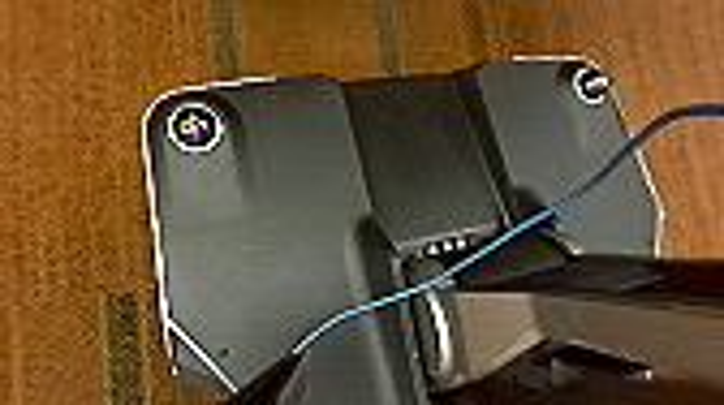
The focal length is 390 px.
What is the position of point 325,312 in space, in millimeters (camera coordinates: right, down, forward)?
(-37, 111, 396)

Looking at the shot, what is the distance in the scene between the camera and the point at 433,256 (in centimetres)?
45.8

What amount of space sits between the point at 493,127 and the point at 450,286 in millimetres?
251

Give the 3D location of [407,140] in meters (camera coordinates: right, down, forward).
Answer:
(0.059, -0.082, 0.510)

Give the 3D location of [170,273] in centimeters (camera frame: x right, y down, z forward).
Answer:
(-19.1, 7.1, 38.9)

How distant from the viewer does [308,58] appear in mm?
763

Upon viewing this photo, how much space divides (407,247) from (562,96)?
0.32 metres

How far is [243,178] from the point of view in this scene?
0.42m

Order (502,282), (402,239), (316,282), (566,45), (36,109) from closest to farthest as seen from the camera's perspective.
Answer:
(502,282)
(316,282)
(402,239)
(36,109)
(566,45)

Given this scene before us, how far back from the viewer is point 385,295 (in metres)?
0.40

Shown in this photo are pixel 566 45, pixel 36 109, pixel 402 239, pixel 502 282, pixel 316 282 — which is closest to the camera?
pixel 502 282

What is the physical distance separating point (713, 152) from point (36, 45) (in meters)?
1.50

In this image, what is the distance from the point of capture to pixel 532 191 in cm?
50.7

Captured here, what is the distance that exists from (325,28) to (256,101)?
41.4cm

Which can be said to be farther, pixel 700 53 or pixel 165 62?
pixel 700 53

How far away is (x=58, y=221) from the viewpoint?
24.30 inches

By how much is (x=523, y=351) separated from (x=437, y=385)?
102 millimetres

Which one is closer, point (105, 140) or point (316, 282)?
point (316, 282)

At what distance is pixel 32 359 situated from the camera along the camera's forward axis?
1.926 ft

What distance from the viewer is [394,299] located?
1.262 ft

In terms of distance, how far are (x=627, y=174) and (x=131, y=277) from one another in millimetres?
769

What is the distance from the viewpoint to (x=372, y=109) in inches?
20.15

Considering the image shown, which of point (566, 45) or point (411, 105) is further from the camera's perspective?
point (566, 45)
